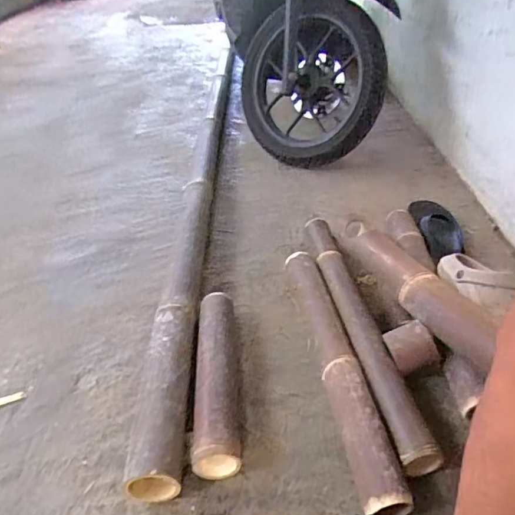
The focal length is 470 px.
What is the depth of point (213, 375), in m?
0.768
